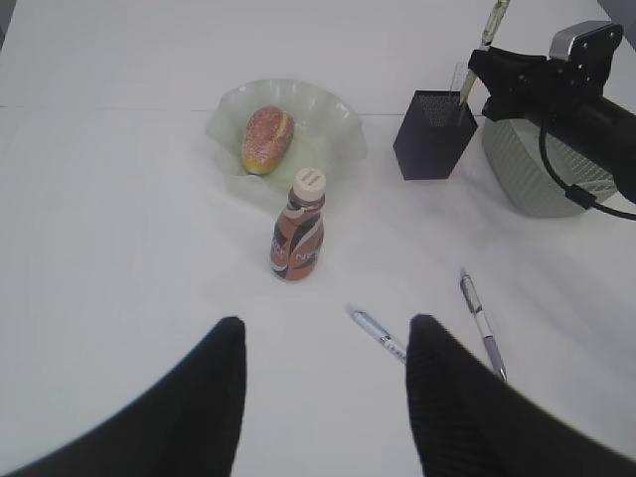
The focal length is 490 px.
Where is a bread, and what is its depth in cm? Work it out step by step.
Pixel: (268, 136)
Endpoints: (256, 173), (278, 107)
Apparent size = sqrt((278 - 256)^2 + (173 - 107)^2) = 70 px
Physical size: about 9.9 cm
Distance = focal length * physical size / apparent size = 490 * 9.9 / 70 = 69.3 cm
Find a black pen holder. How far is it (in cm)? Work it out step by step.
Pixel: (438, 128)
Endpoints: (416, 179), (453, 92)
Apparent size = sqrt((453 - 416)^2 + (179 - 92)^2) = 95 px
Physical size: about 13.1 cm
Distance = focal length * physical size / apparent size = 490 * 13.1 / 95 = 67.6 cm
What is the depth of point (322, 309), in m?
0.581
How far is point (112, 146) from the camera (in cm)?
67.3
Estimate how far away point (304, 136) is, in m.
0.739
